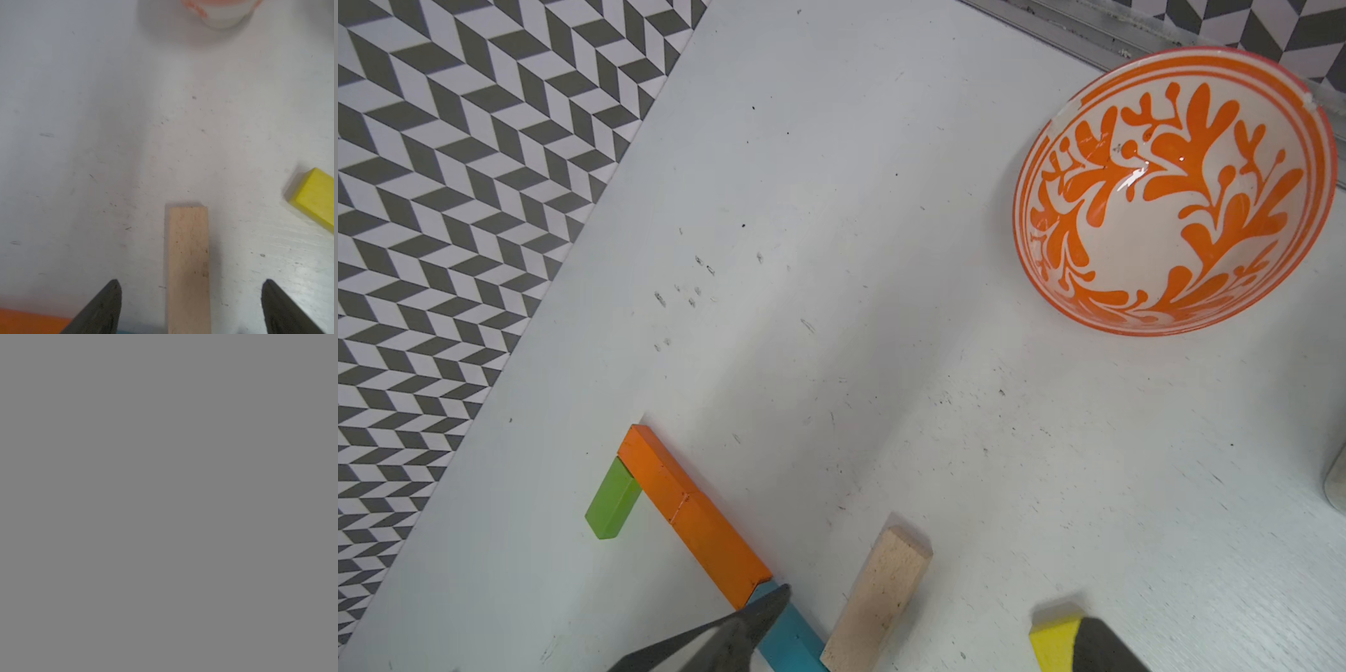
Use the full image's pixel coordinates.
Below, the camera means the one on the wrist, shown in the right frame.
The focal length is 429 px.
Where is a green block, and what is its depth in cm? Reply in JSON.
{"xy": [613, 498], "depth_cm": 35.1}
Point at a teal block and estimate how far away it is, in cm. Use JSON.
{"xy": [796, 650], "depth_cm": 26.4}
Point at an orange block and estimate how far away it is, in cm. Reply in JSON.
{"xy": [691, 514], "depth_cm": 31.4}
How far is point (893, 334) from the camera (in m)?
0.276
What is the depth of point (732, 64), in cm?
38.0
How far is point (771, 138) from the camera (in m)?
0.348
